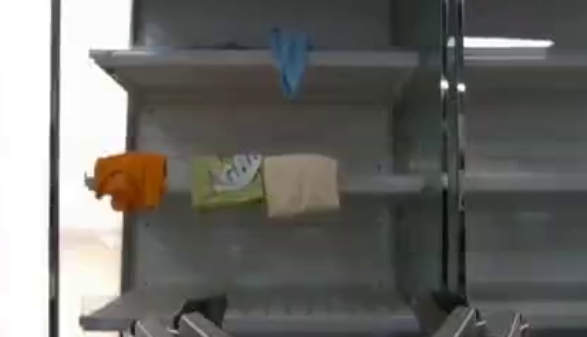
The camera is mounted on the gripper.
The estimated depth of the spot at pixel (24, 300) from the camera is 180.2 cm.
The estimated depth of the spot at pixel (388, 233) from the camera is 154.8 cm.
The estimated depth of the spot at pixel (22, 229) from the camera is 182.6 cm.
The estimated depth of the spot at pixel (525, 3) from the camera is 165.1 cm.
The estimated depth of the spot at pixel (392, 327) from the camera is 116.3 cm.
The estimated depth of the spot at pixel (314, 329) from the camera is 116.0 cm.
